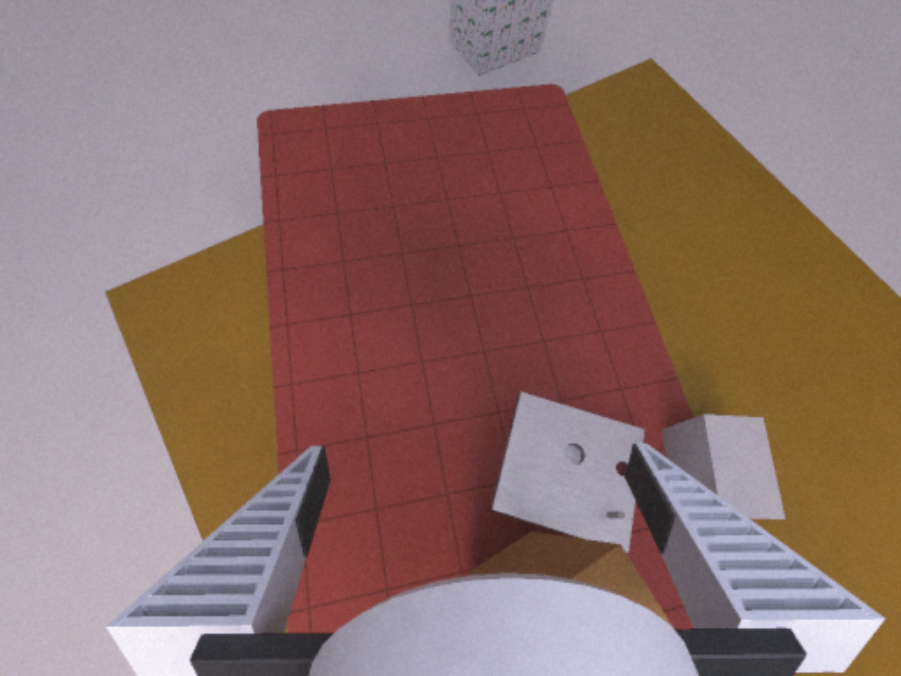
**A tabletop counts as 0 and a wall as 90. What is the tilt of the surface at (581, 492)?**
0°

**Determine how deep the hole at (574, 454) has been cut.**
9 millimetres

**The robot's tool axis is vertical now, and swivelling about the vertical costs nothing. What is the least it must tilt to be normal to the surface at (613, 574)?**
0°

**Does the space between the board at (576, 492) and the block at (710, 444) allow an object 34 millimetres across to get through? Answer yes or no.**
no

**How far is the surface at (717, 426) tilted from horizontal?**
1°

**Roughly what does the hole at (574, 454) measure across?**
15 millimetres

